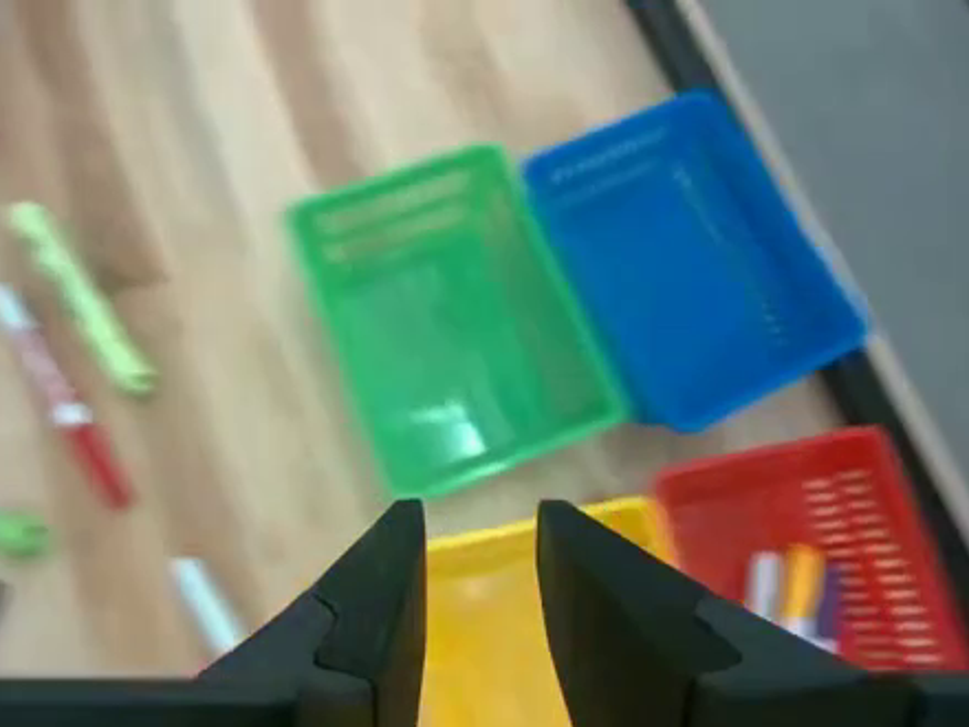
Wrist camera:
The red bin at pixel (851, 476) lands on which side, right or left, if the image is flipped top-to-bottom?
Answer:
Right
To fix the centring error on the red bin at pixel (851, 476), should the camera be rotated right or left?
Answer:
Right
